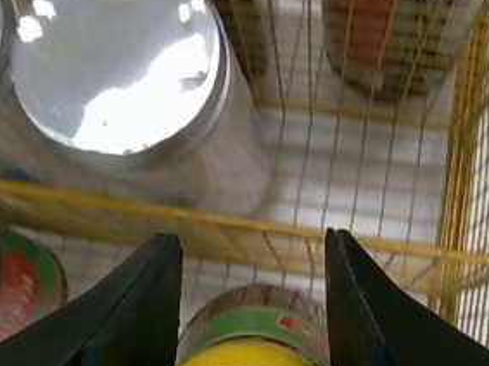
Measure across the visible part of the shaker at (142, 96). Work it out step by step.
Actual size ≈ 5.3 cm
Edges: (48, 135), (235, 59)
Size in the image = √((235 − 48)² + (135 − 59)²) = 202 px
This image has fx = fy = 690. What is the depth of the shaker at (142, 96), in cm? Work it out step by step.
Depth = focal length × actual size ÷ size in the image = 690 × 5.3 ÷ 202 = 18.1 cm
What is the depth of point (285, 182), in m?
0.35
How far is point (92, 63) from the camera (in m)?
0.18
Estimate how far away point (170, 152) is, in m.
0.18
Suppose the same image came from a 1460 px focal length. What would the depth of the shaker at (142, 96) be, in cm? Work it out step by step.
Depth = focal length × actual size ÷ size in the image = 1460 × 5.3 ÷ 202 = 38.3 cm
